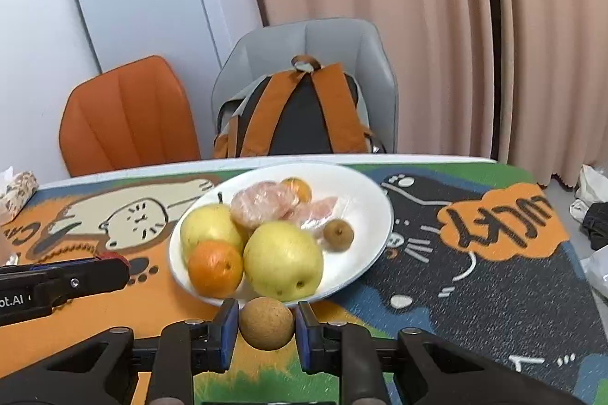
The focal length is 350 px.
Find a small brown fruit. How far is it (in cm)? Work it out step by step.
Location: (264, 320)
Edges: (266, 297), (266, 350)
Span in the image = 350 − 297 = 53 px
Physical span ≈ 2.1 cm
Depth = focal length × physical span ÷ span in the image = 350 × 2.1 ÷ 53 = 13.9 cm
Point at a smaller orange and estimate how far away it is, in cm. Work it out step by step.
Location: (213, 264)
Edges: (215, 240), (215, 297)
Span in the image = 297 − 240 = 57 px
Physical span ≈ 4.1 cm
Depth = focal length × physical span ÷ span in the image = 350 × 4.1 ÷ 57 = 25.2 cm
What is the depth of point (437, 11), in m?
1.06
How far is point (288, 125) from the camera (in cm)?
68.7
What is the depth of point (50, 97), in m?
0.93
